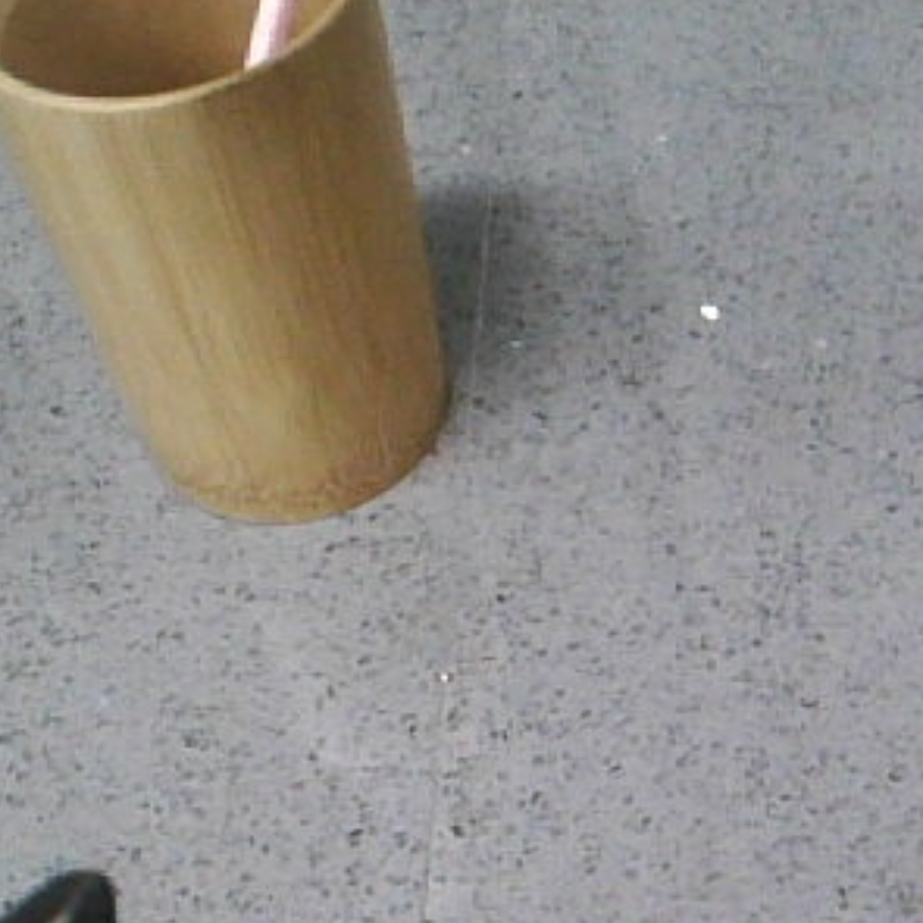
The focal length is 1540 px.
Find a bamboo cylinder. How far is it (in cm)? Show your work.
Pixel: (226, 208)
Edges: (63, 263), (396, 105)
Size in the image = √((396 - 63)² + (263 - 105)²) = 369 px
True size ≈ 7.5 cm
Depth = focal length · true size / size in the image = 1540 · 7.5 / 369 = 31.3 cm
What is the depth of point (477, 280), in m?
0.432
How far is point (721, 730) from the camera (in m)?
0.346
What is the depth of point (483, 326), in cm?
42.1
